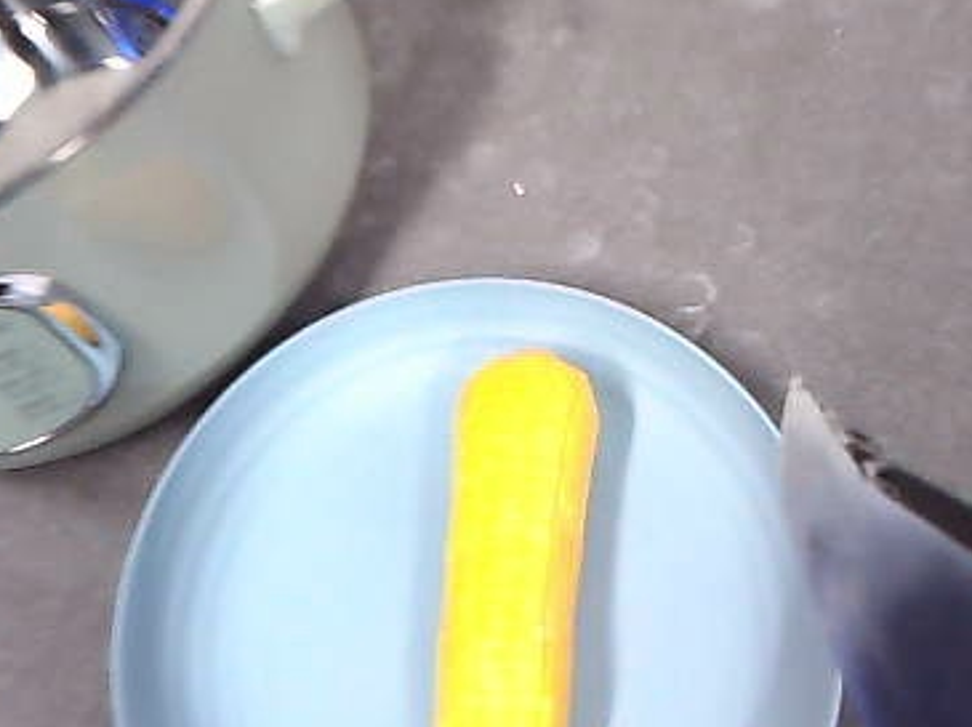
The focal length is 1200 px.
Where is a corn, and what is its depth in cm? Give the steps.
Location: (515, 579)
Edges: (443, 596), (576, 609)
Span in pixels = sqrt((576 - 443)^2 + (609 - 596)^2) = 134 px
True span ≈ 3.5 cm
Distance = focal length * true span / span in pixels = 1200 * 3.5 / 134 = 31.3 cm
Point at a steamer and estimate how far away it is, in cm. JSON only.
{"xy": [171, 206], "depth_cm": 33.3}
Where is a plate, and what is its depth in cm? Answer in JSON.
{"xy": [275, 608], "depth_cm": 35.8}
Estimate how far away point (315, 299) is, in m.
0.423
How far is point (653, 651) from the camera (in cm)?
32.3
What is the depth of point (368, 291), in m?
0.418
